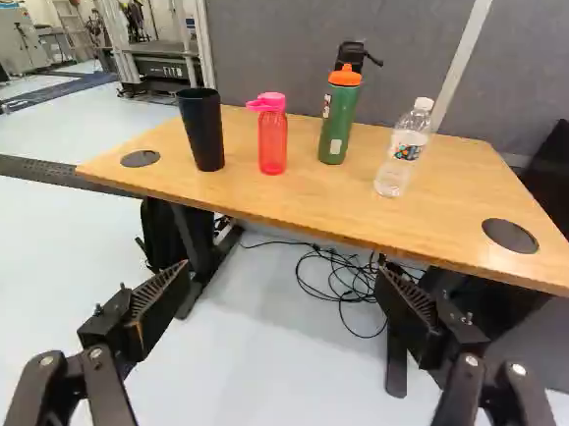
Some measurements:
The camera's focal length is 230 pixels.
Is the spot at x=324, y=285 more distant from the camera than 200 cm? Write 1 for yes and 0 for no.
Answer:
0
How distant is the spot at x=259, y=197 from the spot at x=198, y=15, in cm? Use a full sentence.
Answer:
distance from the spot at x=198, y=15 to the spot at x=259, y=197 is roughly 78.0 cm
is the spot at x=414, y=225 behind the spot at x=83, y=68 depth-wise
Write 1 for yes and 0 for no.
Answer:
0
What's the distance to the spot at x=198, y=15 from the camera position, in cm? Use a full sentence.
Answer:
The camera is separated from the spot at x=198, y=15 by 82.1 cm.
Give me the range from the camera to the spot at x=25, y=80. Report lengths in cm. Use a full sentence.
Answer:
Along the camera's viewing axis, the spot at x=25, y=80 is 398.0 cm out.
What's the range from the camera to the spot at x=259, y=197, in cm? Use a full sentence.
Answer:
The spot at x=259, y=197 has a depth from the camera of 49.9 cm.
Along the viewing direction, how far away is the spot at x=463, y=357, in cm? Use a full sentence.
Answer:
Relative to the camera, the spot at x=463, y=357 sits at a depth of 10.2 cm.
